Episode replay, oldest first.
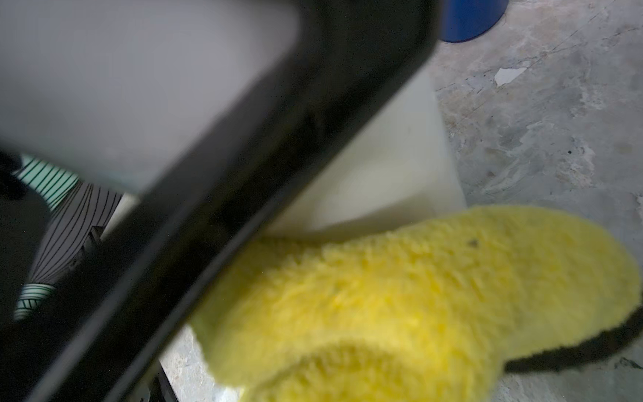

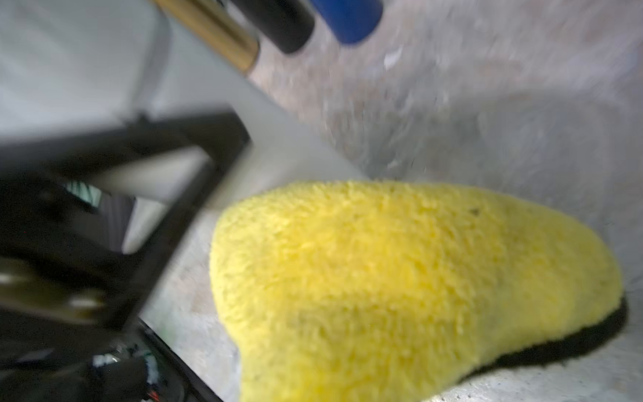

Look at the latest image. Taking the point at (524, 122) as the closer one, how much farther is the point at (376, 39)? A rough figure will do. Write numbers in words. Four inches
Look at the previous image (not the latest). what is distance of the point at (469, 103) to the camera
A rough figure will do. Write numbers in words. Eight inches
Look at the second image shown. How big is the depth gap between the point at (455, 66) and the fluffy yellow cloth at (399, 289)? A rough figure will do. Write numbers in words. Seven inches
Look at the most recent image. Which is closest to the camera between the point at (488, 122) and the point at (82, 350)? The point at (82, 350)
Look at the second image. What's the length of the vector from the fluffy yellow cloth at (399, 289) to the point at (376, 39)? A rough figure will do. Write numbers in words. Twelve inches
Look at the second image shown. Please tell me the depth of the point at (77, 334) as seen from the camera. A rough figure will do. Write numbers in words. Three inches
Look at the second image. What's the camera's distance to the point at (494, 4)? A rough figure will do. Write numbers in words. Eight inches
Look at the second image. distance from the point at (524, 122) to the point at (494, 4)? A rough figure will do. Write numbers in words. Five inches
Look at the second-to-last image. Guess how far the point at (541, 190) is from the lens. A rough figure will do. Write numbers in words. Six inches
